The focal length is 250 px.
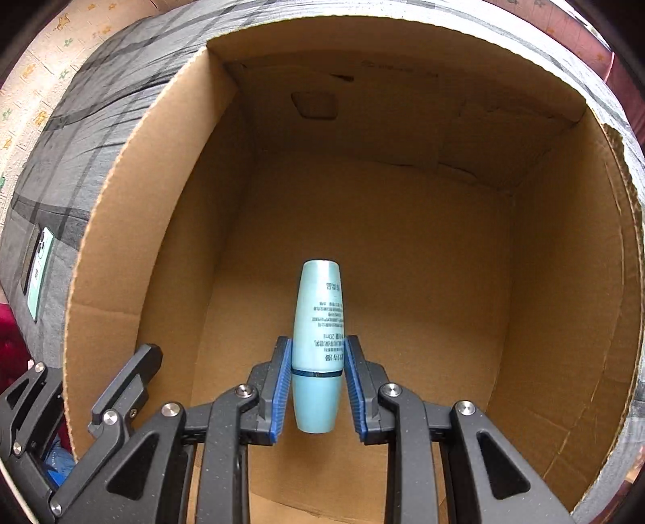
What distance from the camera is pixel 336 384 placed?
4.39 inches

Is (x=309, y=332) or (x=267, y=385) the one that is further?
(x=309, y=332)

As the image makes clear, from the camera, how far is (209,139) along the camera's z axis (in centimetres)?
11.9

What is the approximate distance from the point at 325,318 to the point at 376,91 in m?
0.13

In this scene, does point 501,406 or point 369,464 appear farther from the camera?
point 369,464

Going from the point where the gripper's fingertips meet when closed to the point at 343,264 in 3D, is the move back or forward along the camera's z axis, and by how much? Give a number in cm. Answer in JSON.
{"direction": "forward", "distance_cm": 2.9}

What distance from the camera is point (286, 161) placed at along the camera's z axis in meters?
0.18

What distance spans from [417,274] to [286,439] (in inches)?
5.57

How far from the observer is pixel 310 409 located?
10.7 centimetres

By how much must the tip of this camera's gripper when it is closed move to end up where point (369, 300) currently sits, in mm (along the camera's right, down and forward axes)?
(31, -24, 23)

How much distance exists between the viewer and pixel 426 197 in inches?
6.17

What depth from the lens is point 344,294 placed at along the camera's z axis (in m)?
0.15

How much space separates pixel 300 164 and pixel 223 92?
0.273 feet

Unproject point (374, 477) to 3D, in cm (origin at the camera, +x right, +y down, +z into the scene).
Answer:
(4.0, 13.9, 13.0)

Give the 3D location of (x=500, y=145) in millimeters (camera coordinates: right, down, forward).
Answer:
(115, -84, 108)

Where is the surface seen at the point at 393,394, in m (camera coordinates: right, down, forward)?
(0.026, 0.040, 0.078)

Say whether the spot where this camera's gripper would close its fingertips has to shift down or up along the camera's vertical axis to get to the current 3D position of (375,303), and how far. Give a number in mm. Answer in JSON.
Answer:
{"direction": "up", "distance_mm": 22}

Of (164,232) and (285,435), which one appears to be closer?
(164,232)

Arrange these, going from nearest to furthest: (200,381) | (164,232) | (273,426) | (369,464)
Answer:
(273,426) → (164,232) → (369,464) → (200,381)

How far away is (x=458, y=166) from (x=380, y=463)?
215 millimetres

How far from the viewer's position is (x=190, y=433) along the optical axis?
63mm

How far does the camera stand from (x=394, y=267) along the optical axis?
15.3 cm

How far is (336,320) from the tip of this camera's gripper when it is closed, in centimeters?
2.2

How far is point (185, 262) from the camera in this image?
0.14 m

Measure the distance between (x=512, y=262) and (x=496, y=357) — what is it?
68mm

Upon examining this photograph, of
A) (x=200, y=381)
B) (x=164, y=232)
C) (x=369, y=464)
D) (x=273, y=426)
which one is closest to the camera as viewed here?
(x=273, y=426)

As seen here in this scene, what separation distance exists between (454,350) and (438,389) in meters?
0.03
